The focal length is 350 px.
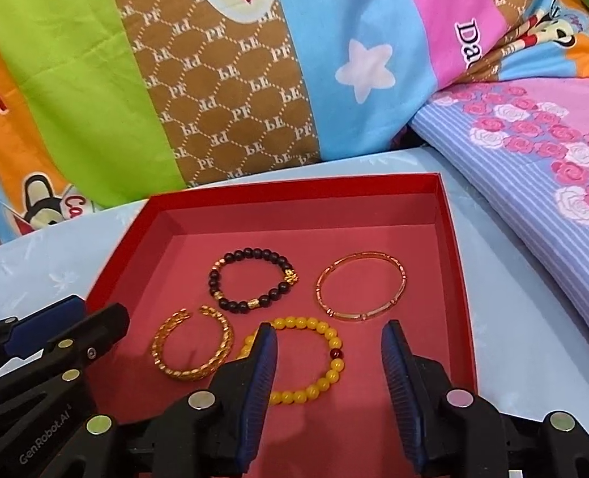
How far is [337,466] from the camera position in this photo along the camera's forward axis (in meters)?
0.15

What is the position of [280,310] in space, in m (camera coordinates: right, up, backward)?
(-0.010, -0.048, -0.233)

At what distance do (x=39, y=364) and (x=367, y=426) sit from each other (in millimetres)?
157

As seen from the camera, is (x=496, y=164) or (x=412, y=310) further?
(x=496, y=164)

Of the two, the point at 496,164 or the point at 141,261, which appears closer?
the point at 496,164

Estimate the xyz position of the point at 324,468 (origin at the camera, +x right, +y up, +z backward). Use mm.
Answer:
(13, -117, -152)

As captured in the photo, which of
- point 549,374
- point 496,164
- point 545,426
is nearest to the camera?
point 545,426

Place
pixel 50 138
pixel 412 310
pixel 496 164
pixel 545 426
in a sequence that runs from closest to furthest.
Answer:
pixel 545 426 → pixel 412 310 → pixel 496 164 → pixel 50 138

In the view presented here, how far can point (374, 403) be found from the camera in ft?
0.57

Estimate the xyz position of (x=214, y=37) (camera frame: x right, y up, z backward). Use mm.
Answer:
(-72, 173, -262)

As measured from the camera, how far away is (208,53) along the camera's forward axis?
0.886 ft

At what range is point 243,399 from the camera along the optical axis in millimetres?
81

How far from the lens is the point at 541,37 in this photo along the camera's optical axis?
0.32 meters

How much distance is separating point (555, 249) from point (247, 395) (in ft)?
0.65

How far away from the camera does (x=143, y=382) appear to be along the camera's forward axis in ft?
0.70

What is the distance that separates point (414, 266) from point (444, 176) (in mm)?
112

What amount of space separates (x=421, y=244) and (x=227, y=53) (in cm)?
22.6

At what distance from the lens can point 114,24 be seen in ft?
0.82

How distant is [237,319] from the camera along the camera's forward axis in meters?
0.24

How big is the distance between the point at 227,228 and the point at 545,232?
24.7cm

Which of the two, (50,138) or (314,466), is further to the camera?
(50,138)

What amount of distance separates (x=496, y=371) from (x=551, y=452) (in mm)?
132

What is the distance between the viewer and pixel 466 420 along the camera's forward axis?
0.06m
